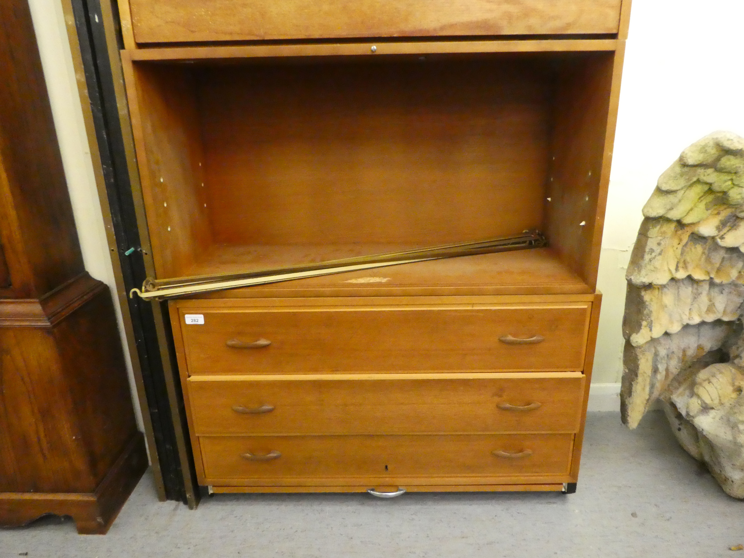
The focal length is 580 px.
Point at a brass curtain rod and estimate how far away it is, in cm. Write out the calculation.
Pixel: (332, 267)
Edge pixels: (129, 294), (543, 237)
Apparent size = sqrt((543 - 129)^2 + (294 - 237)^2) = 418 px
Physical size ≈ 84.0 cm
Depth = focal length * physical size / apparent size = 580 * 84.0 / 418 = 116.6 cm
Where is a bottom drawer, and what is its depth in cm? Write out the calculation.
Pixel: (381, 457)
Edge pixels: (202, 457), (568, 454)
Apparent size = sqrt((568 - 202)^2 + (457 - 454)^2) = 366 px
Physical size ≈ 78.3 cm
Depth = focal length * physical size / apparent size = 580 * 78.3 / 366 = 124.1 cm
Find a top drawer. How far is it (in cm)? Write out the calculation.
Pixel: (384, 338)
Edge pixels: (185, 341), (587, 332)
Apparent size = sqrt((587 - 185)^2 + (341 - 332)^2) = 402 px
Physical size ≈ 79.1 cm
Depth = focal length * physical size / apparent size = 580 * 79.1 / 402 = 114.1 cm
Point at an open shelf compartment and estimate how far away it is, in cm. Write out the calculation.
Pixel: (377, 162)
Edge pixels: (139, 158), (608, 169)
Apparent size = sqrt((608 - 139)^2 + (169 - 158)^2) = 469 px
Physical size ≈ 104.4 cm
Depth = focal length * physical size / apparent size = 580 * 104.4 / 469 = 129.1 cm
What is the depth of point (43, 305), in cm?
110.2
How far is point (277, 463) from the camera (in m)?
1.251
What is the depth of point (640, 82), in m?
1.326
